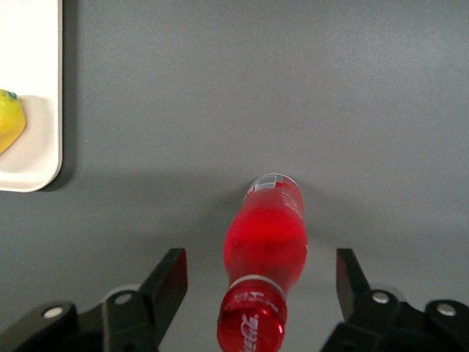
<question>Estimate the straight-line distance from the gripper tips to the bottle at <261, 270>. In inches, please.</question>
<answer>0.2 inches</answer>
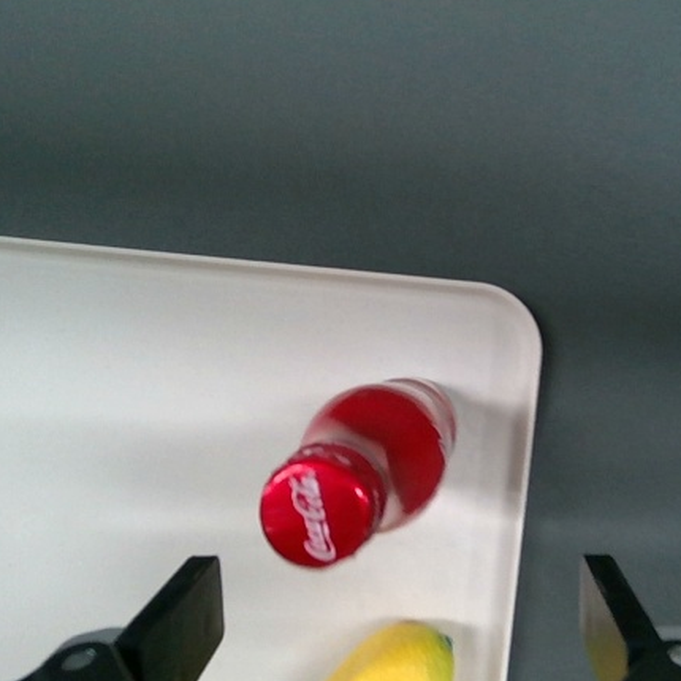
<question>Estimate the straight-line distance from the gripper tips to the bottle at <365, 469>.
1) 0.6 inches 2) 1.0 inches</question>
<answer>2)</answer>
